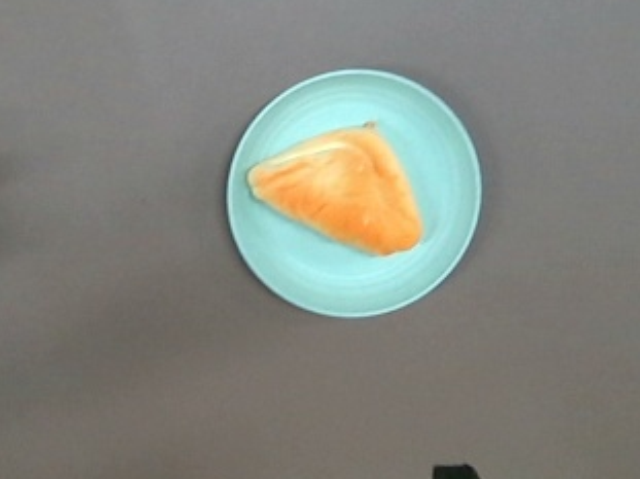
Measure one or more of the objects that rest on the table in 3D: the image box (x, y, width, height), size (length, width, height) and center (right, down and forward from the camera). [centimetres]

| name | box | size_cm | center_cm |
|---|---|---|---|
| light green plate | [226, 70, 256, 247] | [19.6, 19.6, 1.6] | [2.8, -3.6, 64.1] |

